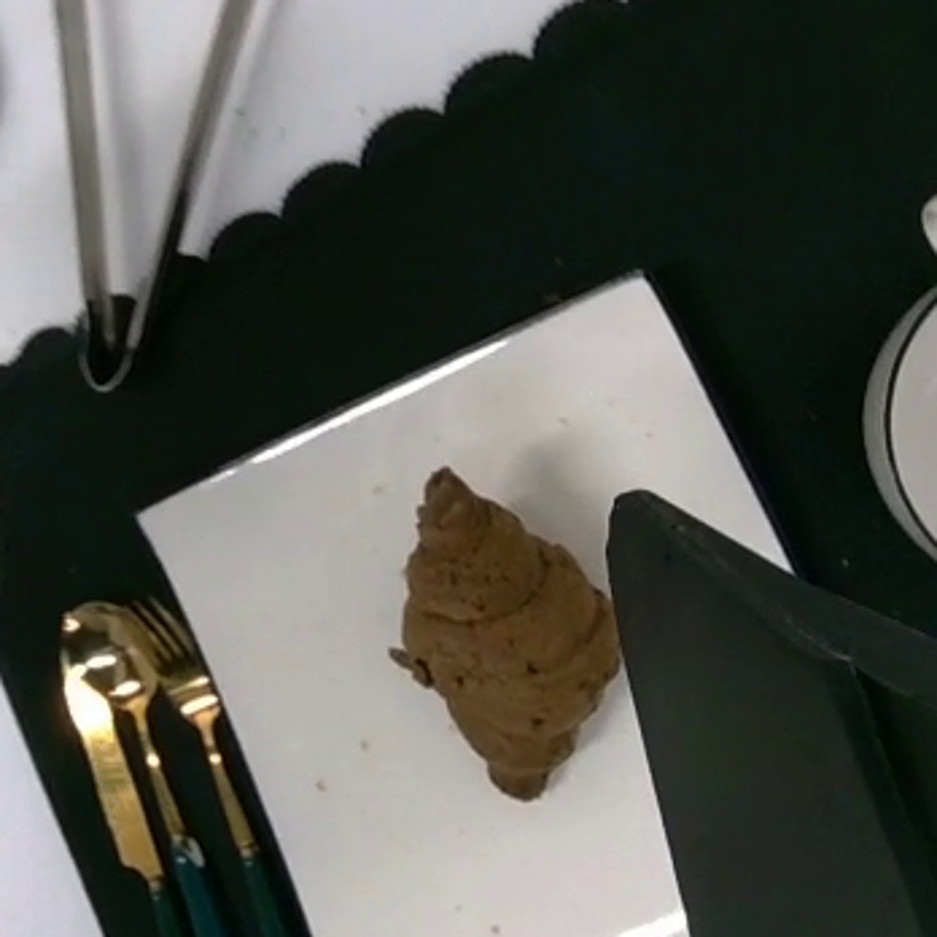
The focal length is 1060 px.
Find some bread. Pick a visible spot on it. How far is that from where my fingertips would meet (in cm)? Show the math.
Where the fingertips would meet: at (300, 513), depth: about 14.9 cm
Bread: at (504, 628), depth: about 31.6 cm
Forward = object depth - fingertip depth = 31.6 - 14.9 = 16.7 cm
Right of the fingertips: about 5.5 cm
Down from the fingertips: about 5.6 cm
Distance = sqrt(forward^2 + right^2 + down^2) = sqrt(16.7^2 + 5.5^2 + 5.6^2) = 18.5 cm
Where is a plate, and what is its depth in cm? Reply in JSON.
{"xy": [302, 507], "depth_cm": 39.7}
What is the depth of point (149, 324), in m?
0.436
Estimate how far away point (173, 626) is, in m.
0.421
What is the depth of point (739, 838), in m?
0.101
